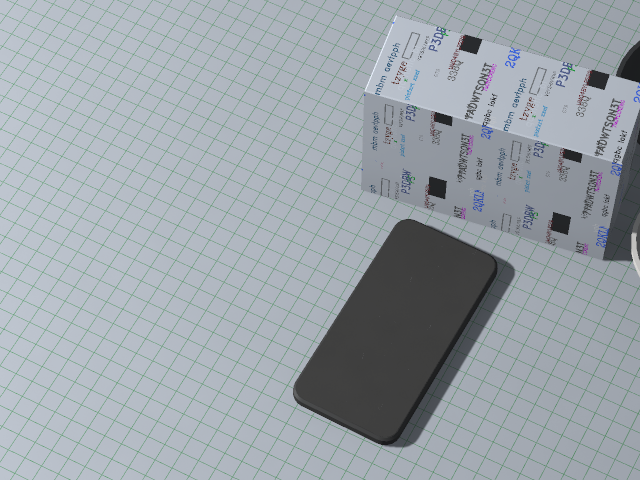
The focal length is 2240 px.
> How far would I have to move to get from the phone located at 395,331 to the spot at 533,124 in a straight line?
~0.15 meters
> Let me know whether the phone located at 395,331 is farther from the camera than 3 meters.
No
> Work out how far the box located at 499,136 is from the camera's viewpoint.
~1.33 meters
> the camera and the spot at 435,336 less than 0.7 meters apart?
No
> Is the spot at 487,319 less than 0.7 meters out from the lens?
No
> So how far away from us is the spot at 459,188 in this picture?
~1.39 meters
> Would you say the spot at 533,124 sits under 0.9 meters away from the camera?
No
